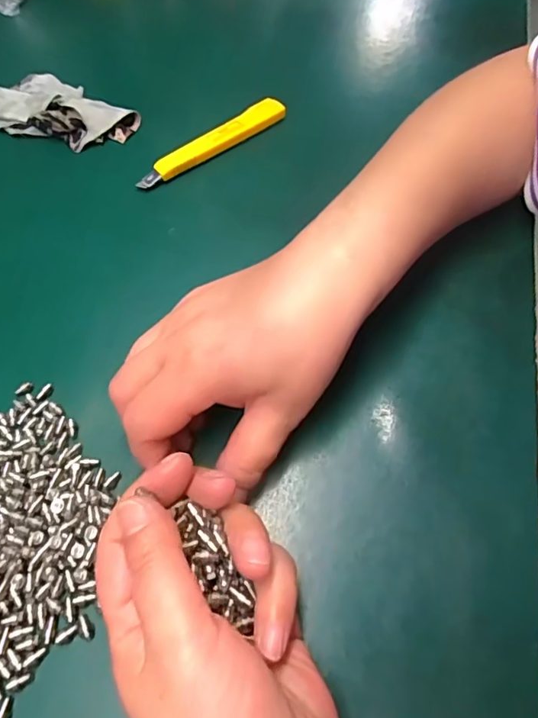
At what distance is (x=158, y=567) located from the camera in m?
0.177

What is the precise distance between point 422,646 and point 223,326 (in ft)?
0.489

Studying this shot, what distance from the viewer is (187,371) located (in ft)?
0.708

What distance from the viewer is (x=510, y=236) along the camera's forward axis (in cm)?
31.8

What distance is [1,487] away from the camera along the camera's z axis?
0.824ft

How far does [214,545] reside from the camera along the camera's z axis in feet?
0.657

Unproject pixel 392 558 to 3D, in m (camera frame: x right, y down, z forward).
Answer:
(0.051, 0.083, 0.242)

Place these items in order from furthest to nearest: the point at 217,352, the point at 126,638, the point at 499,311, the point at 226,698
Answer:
the point at 499,311 > the point at 217,352 > the point at 126,638 > the point at 226,698

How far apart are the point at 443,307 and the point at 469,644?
16.3 cm

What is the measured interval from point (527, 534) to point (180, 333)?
0.572 feet

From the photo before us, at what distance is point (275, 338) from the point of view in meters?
0.219

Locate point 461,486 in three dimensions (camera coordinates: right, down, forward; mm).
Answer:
(85, 55, 256)

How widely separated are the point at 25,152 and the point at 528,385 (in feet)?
1.272

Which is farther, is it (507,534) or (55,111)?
(55,111)

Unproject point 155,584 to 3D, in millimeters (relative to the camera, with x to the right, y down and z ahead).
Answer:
(-39, 72, 174)

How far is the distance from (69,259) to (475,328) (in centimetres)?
26.5

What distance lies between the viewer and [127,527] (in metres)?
0.185

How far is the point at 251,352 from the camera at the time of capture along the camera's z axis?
21.7 centimetres

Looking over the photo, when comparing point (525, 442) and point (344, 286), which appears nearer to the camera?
point (344, 286)

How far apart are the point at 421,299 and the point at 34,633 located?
0.255m

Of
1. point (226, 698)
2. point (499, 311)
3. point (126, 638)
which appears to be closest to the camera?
point (226, 698)

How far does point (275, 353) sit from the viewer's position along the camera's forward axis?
0.220 m
